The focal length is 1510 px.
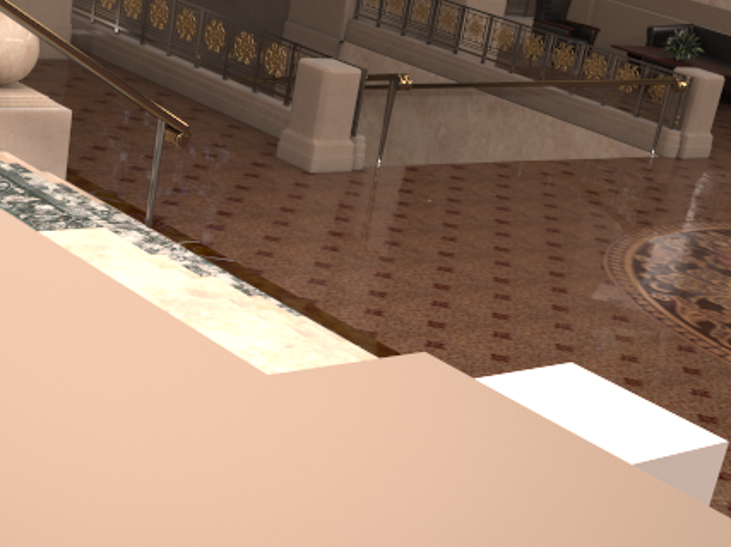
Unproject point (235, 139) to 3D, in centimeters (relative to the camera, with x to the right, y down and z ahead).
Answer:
(-109, -110, 1280)

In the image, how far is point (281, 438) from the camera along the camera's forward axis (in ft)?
15.5

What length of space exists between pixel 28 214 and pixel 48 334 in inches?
54.9

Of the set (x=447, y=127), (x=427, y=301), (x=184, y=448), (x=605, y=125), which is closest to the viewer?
(x=184, y=448)

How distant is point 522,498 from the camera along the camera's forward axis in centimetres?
461

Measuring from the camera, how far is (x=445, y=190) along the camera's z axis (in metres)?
12.4

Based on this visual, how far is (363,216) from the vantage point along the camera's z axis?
1120 cm

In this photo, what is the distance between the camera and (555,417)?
5.74 m

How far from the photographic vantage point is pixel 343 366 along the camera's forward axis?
5.42 m

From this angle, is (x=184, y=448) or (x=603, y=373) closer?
(x=184, y=448)

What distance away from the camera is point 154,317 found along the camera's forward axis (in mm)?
5561

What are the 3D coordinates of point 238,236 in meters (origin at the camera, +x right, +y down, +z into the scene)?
(-0.85, -0.24, 10.14)

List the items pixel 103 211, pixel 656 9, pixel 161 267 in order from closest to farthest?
pixel 161 267, pixel 103 211, pixel 656 9

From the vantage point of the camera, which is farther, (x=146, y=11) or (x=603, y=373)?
(x=146, y=11)

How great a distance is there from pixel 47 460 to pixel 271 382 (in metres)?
1.08

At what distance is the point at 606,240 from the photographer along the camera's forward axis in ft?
38.7

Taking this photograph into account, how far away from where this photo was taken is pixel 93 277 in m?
5.85

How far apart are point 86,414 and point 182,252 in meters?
3.09

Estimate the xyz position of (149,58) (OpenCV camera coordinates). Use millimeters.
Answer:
(-2023, -1984, 14444)

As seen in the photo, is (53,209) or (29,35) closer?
(53,209)

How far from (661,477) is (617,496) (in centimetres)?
91

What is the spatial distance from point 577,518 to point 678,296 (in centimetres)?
637

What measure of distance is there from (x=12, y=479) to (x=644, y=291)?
7185mm
